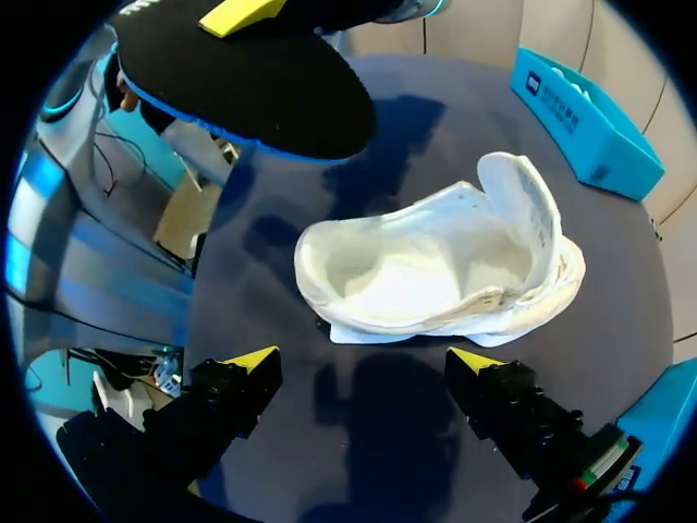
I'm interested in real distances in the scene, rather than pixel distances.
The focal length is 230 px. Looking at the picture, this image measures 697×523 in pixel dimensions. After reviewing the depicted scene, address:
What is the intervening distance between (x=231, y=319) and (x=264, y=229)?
0.416ft

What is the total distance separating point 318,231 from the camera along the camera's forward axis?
13.7 centimetres

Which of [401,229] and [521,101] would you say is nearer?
[401,229]

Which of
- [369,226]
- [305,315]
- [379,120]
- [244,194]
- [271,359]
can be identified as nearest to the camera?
[271,359]

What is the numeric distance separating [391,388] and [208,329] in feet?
0.78

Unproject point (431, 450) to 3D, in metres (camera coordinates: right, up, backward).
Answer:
(0.068, -0.182, -0.168)

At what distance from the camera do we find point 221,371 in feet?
0.21

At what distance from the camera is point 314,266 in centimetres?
12.8

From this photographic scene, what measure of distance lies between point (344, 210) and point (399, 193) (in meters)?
0.07

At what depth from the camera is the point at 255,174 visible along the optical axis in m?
0.33

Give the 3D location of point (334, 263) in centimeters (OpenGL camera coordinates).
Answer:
(-1.9, 0.3, -15.2)

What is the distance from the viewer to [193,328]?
0.814ft

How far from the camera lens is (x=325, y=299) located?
136mm

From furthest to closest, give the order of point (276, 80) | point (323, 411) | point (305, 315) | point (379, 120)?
point (379, 120) → point (305, 315) → point (323, 411) → point (276, 80)

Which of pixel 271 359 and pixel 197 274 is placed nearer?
pixel 271 359

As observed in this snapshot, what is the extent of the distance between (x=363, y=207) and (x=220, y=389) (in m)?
0.25

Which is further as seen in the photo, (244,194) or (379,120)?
(379,120)

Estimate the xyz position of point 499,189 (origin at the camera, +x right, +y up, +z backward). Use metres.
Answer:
(0.082, 0.048, -0.116)

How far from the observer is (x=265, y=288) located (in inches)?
10.03

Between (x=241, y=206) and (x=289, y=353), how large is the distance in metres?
0.23

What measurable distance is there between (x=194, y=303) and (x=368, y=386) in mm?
263

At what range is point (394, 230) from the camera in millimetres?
169

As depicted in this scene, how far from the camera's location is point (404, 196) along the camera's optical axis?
274 millimetres
